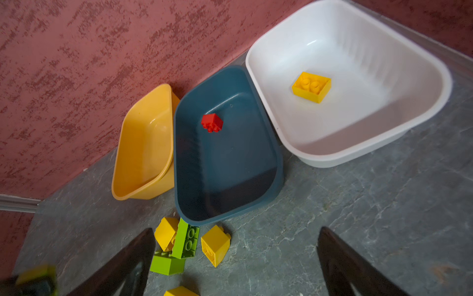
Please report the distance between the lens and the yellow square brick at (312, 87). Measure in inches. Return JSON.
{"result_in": 10.4}
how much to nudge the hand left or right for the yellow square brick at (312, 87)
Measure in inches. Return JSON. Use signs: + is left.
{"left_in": -5.0}
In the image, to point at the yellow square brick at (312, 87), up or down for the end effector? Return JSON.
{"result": "up"}
